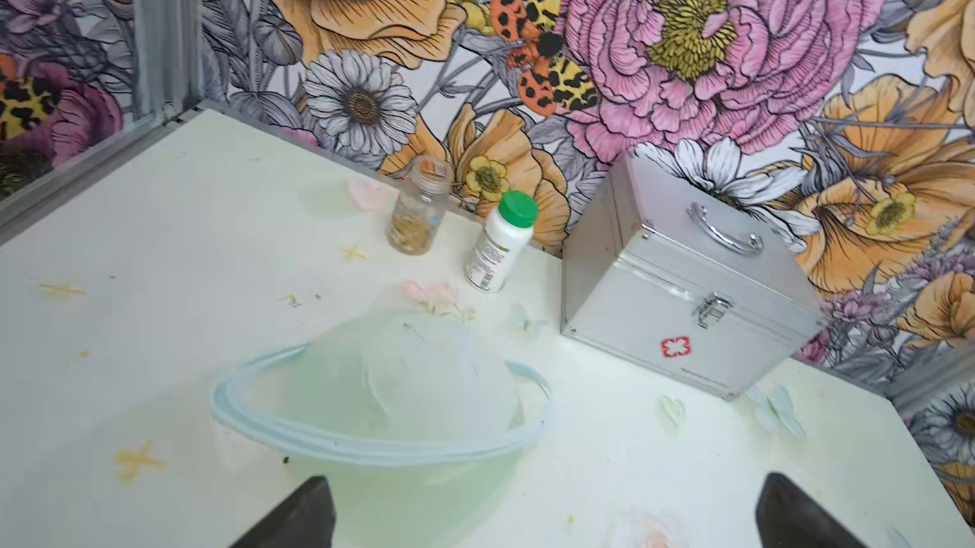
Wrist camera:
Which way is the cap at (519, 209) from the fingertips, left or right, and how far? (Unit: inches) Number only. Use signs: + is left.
1.3
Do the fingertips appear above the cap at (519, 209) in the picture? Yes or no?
No
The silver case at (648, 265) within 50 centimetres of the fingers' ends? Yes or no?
Yes
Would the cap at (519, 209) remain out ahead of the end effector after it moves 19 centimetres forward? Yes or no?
Yes
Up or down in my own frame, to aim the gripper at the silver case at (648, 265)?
down
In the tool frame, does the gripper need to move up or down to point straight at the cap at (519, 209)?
down
